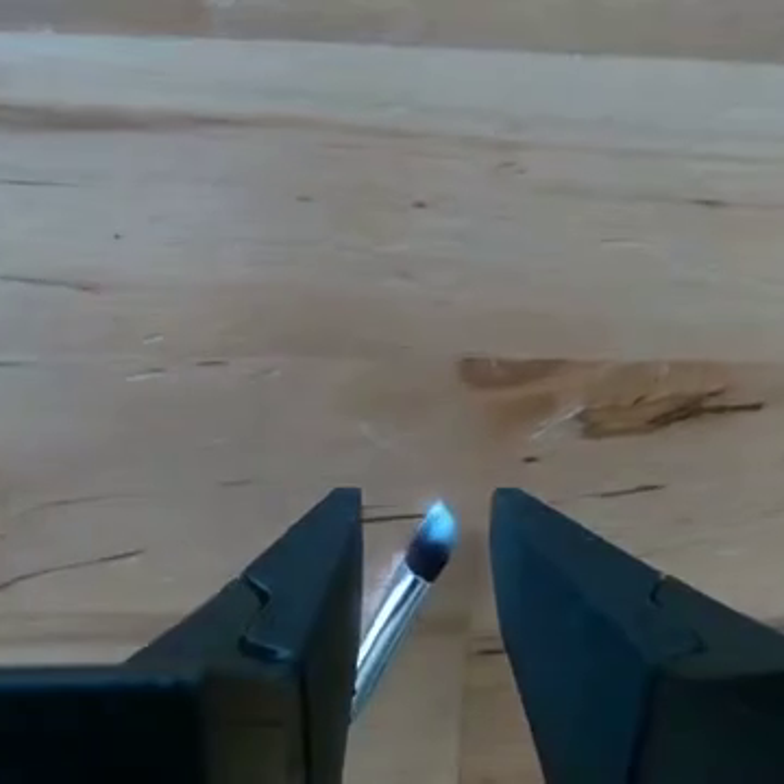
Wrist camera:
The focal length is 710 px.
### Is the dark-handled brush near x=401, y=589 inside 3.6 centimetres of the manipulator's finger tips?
Yes

